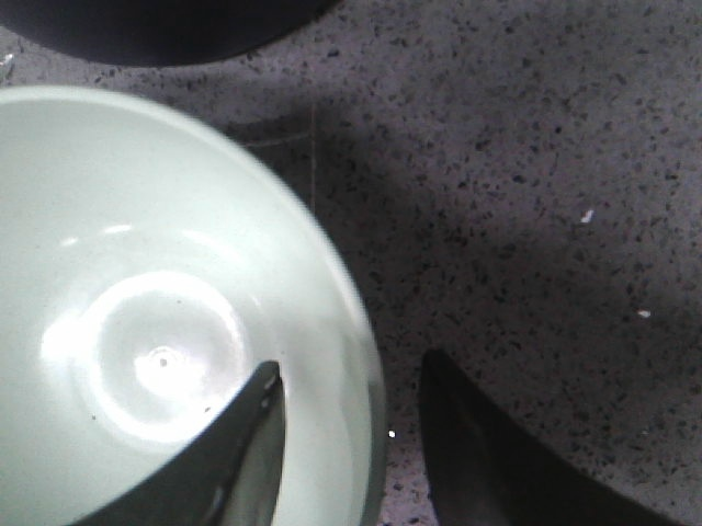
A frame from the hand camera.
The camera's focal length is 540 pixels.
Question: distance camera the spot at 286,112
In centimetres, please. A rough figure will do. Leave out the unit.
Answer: 16

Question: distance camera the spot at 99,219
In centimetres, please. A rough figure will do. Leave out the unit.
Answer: 14

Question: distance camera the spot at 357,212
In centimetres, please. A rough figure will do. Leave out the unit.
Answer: 16

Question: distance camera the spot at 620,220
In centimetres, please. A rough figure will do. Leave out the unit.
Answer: 15

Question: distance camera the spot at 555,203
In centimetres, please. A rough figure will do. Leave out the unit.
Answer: 15

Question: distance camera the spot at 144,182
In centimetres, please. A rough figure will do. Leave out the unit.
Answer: 13

